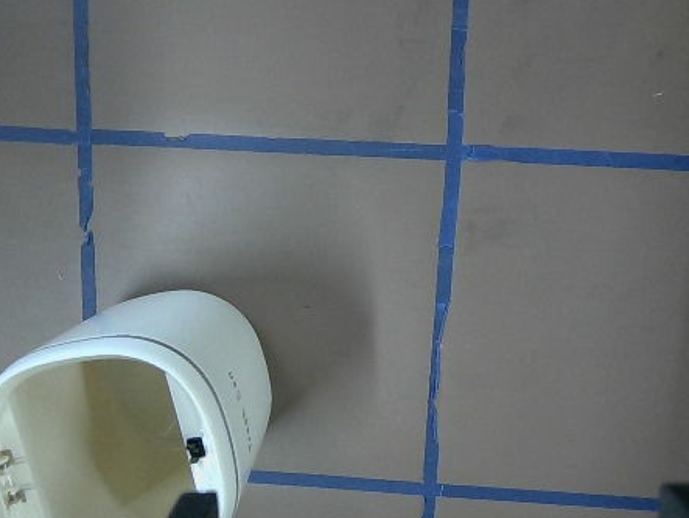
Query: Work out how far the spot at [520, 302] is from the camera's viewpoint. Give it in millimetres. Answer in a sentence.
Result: Seen from the camera, the spot at [520, 302] lies at a depth of 476 millimetres.
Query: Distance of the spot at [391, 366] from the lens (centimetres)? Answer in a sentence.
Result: In camera coordinates, the spot at [391, 366] has a depth of 49.6 centimetres.
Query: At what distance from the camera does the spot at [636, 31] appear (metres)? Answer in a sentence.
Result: The estimated depth of the spot at [636, 31] from the camera is 0.428 metres.
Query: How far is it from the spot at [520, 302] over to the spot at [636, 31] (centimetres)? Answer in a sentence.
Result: Taking depth into account, the spot at [520, 302] and the spot at [636, 31] are 18.6 centimetres apart.
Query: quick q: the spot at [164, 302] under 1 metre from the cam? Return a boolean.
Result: True
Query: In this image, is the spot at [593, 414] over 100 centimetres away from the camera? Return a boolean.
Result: False
